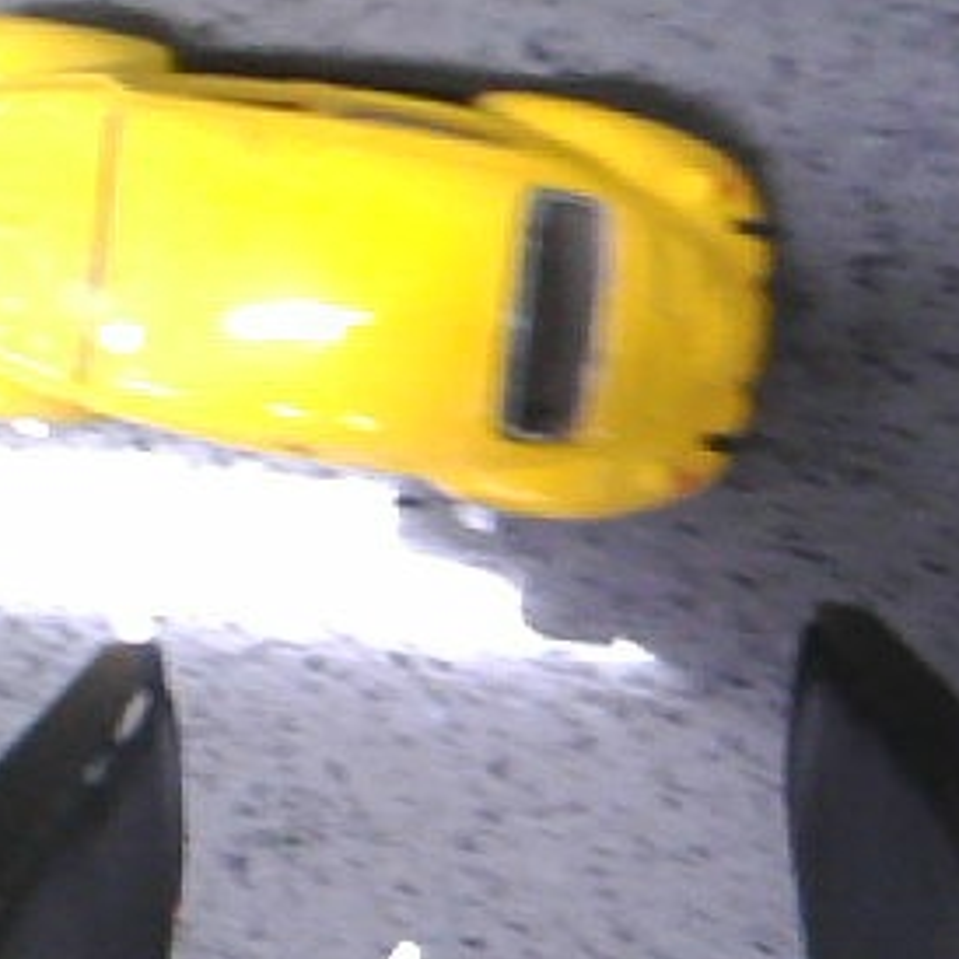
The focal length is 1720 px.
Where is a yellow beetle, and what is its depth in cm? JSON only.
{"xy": [320, 267], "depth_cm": 18.0}
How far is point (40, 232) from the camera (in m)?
0.19
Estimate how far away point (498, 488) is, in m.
0.19
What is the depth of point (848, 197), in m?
0.20
